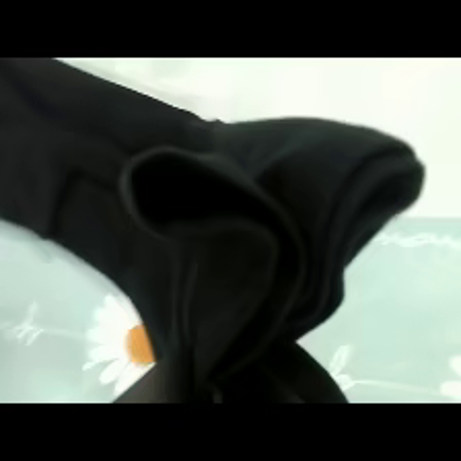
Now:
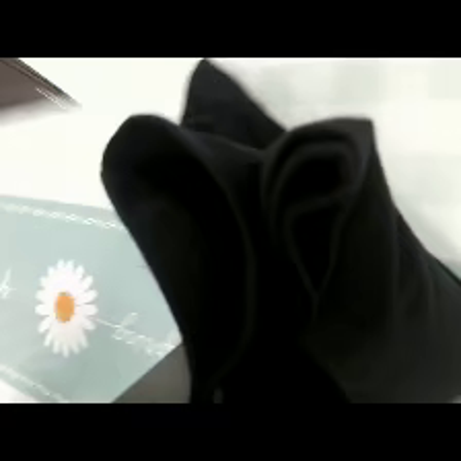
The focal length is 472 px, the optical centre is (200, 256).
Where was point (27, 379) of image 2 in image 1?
out of view
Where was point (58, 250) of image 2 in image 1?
out of view
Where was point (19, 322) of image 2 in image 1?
out of view
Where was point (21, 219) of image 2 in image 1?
out of view
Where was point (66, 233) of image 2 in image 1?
out of view
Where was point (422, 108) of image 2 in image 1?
[225, 74]
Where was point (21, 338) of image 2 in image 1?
out of view
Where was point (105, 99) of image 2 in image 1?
out of view
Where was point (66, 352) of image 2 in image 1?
out of view
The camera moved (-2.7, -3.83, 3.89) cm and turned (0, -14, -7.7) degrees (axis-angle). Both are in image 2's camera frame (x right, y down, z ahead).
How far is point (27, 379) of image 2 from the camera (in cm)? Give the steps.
In image 1: out of view, so can't triangulate
Depth by eye ≈ 66.6 cm
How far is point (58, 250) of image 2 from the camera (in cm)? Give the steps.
In image 1: out of view, so can't triangulate
Depth by eye ≈ 63.9 cm
